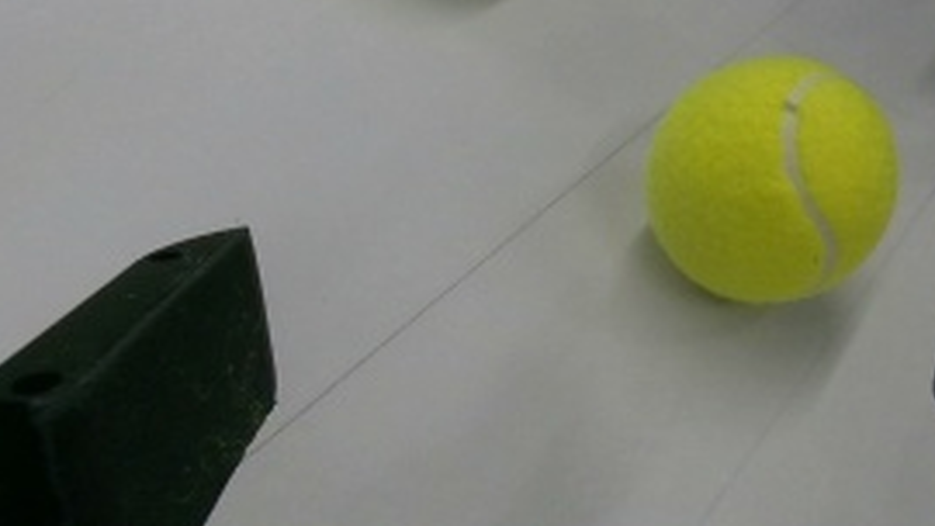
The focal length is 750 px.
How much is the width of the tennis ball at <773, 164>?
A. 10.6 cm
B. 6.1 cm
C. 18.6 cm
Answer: B
